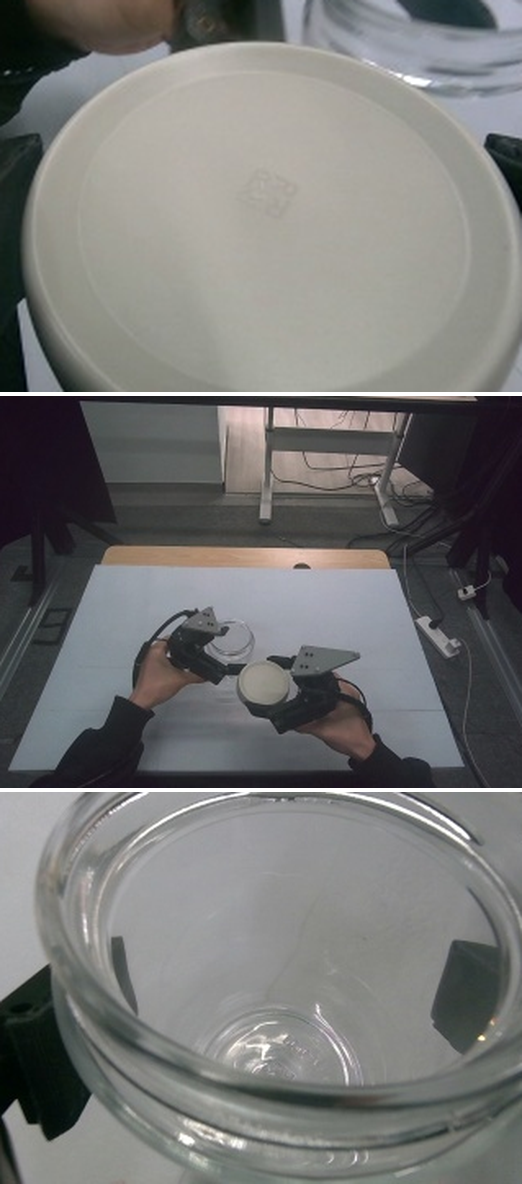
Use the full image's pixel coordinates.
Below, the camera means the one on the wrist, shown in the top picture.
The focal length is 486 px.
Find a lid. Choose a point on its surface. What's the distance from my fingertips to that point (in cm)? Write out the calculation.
Where the fingertips would meet: pixel (253, 166), depth: about 11.2 cm
Lid: pixel (277, 223), depth: about 7.5 cm
Forward = object depth - fingertip depth = 7.5 - 11.2 = -3.7 cm
Right of the fingertips: about 0.1 cm
Down from the fingertips: about 0.6 cm
Straight-line distance = sqrt(forward^2 + right^2 + down^2) = sqrt((-3.7)^2 + 0.1^2 + 0.6^2) = 3.7 cm
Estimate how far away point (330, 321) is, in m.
0.066
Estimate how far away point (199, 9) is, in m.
0.139
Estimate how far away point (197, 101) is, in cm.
8.9
